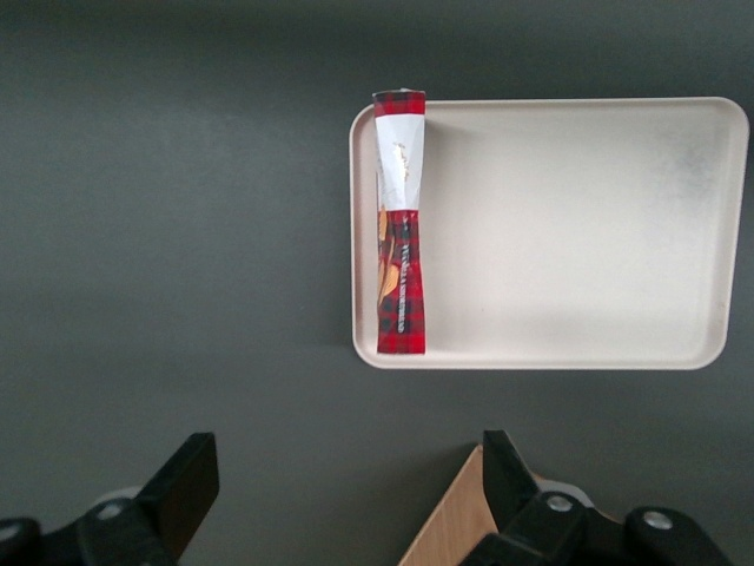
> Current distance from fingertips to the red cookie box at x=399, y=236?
My estimate: 21.9 centimeters.
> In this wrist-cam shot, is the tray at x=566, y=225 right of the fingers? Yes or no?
yes
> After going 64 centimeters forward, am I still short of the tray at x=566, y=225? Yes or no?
no
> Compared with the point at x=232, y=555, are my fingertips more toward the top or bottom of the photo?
The fingertips are nearer the top of the photo than the point at x=232, y=555.
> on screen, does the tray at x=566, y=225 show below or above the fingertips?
In the image, the tray at x=566, y=225 is above the fingertips.
